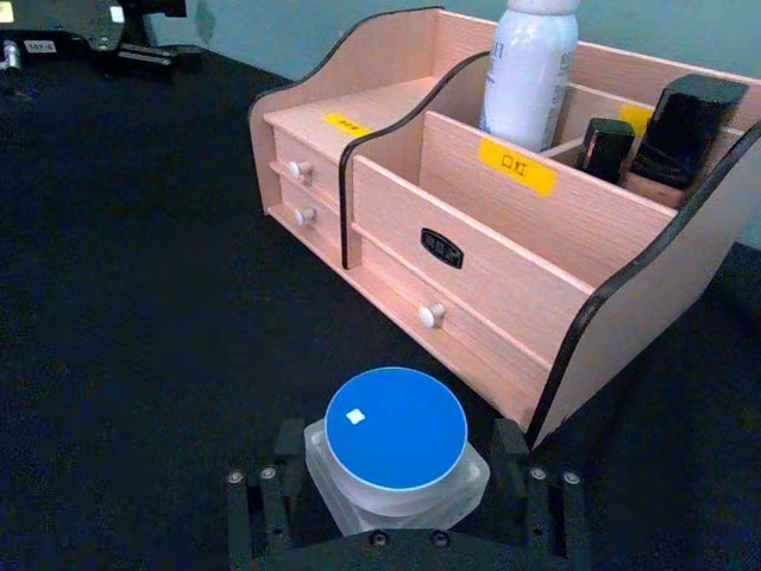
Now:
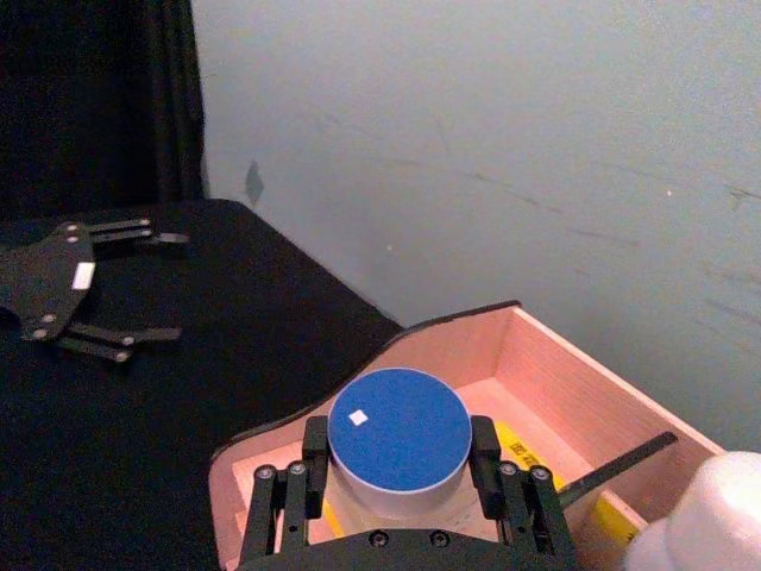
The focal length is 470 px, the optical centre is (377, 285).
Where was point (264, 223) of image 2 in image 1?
[222, 56]
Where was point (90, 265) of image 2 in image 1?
[119, 9]
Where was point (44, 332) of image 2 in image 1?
[106, 47]
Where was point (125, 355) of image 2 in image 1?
[168, 61]
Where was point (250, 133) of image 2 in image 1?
out of view
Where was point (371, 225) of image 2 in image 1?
[323, 19]
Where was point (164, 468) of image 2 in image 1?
[203, 184]
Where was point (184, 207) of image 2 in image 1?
hidden
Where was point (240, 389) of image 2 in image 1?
[243, 146]
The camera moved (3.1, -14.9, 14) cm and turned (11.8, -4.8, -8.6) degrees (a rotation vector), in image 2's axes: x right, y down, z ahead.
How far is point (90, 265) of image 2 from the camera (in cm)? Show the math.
In image 1: (119, 9)
Lens distortion: small
With the camera's turn undone = (119, 9) rotated by (-11.8, 4.8, 8.6) degrees = (220, 106)
Parallax in y = 106 - 265 = -159 px
Pixels from centre = 106 - 285 = -179 px
Depth = (focal length × move down - pixels from centre × move ahead) / parallax = (470 × (-14.9) - (-179) × 14) / (-159) = (-7003 - (-2506)) / (-159) = -4497 / (-159) = 28.3 cm
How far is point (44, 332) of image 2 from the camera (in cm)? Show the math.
In image 1: (106, 47)
Lens distortion: small
With the camera's turn undone = (106, 47) rotated by (-11.8, 4.8, 8.6) degrees = (202, 135)
Parallax in y = 135 - 332 = -197 px
Pixels from centre = 135 - 285 = -150 px
Depth = (focal length × move down - pixels from centre × move ahead) / parallax = (470 × (-14.9) - (-150) × 14) / (-197) = (-7003 - (-2100)) / (-197) = -4903 / (-197) = 24.9 cm
